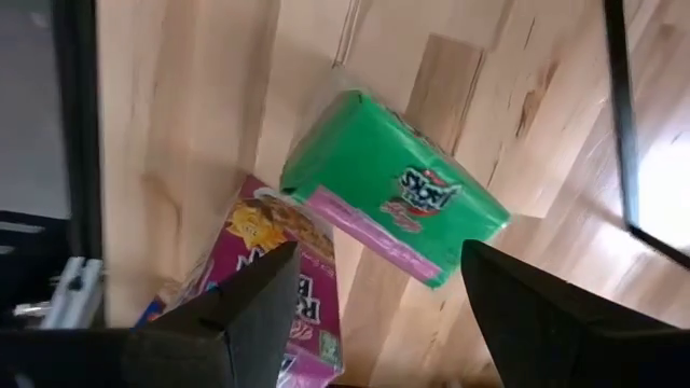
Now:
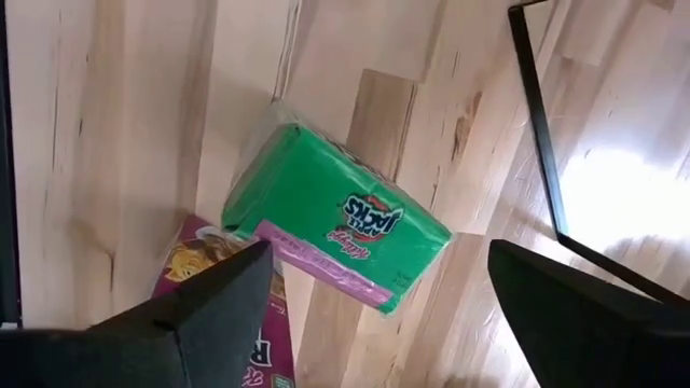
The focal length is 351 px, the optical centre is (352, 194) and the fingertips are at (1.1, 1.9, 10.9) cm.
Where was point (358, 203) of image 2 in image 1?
[415, 177]
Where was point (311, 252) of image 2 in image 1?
[363, 221]
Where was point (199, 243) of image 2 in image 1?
[257, 202]
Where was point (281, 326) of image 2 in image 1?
[330, 288]
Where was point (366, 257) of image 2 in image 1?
[417, 230]
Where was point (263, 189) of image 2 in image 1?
[321, 155]
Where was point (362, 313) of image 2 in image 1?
[408, 284]
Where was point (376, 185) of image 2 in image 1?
[435, 160]
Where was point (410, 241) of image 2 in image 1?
[464, 219]
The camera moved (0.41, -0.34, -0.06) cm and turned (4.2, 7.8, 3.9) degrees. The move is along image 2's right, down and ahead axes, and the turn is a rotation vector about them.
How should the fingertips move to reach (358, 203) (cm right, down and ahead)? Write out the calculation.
In image 1: (415, 177)
Lens distortion: small
With the camera's turn undone = (415, 177) rotated by (-4.2, -7.8, -3.9) degrees = (366, 200)
Shift in x = 366 - 358 = 8 px, too small to triangulate
Estimated depth ≈ 11.1 cm
Right of the camera = (x - centre x) × depth / focal length = (358 - 352) × 11.1 / 351 = 0.2 cm
Down from the camera = (y - centre y) × depth / focal length = (203 - 194) × 11.1 / 351 = 0.3 cm
From the fingertips = (right, down, depth) - fingertips = (0.2, 0.3, 11.1) - (1.1, 1.9, 10.9) = (-0.9, -1.6, 0.2) cm
If I closed now, would that point be between the fingertips? maybe
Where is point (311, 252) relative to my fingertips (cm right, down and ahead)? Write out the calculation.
In image 1: (363, 221)
Lens distortion: small, but the parallax is too slight for a reliable depth
Estimated depth ≈ 11.3 cm
Right of the camera = (x - centre x) × depth / focal length = (311 - 352) × 11.3 / 351 = -1.3 cm
Down from the camera = (y - centre y) × depth / focal length = (252 - 194) × 11.3 / 351 = 1.9 cm
From the fingertips = (right, down, depth) - fingertips = (-1.3, 1.9, 11.3) - (1.1, 1.9, 10.9) = (-2.4, 0.0, 0.4) cm
If I closed now, would that point be between the fingertips? maybe
